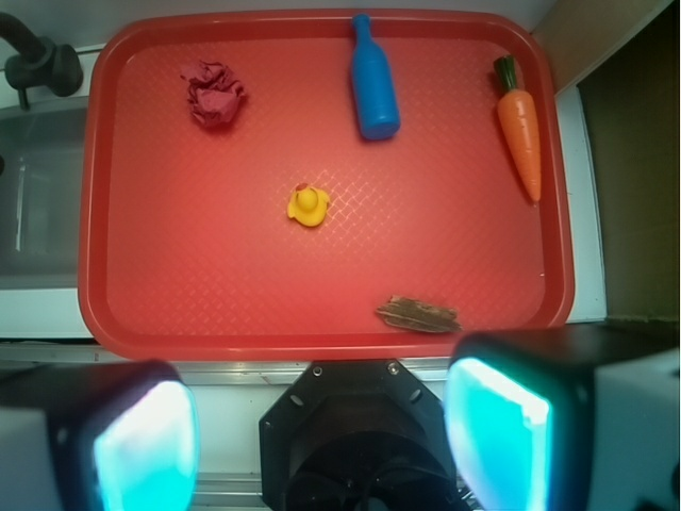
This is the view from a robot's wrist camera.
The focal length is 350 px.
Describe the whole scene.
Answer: A red tray with rounded corners holds a few small items: a crumpled reddish paper ball, a blue bottle, a carrot, a yellow duck and a rough brown piece that looks like bark or wood. To the left is a grey sink with a dark tap, and dark gripper parts with glowing cyan-white areas show along the bottom.
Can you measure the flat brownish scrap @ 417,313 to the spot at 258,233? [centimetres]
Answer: 14.1 cm.
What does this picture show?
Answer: It shows a view from above of a red tray with several small objects spread out on it, next to a small sink.
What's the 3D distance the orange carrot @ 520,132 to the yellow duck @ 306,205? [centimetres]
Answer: 18.5 cm.
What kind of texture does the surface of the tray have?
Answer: It has a raised crisscross, diamond-like pattern.
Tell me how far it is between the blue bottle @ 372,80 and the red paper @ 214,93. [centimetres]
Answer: 12.6 cm.
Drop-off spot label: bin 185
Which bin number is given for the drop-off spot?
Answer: Bin 185
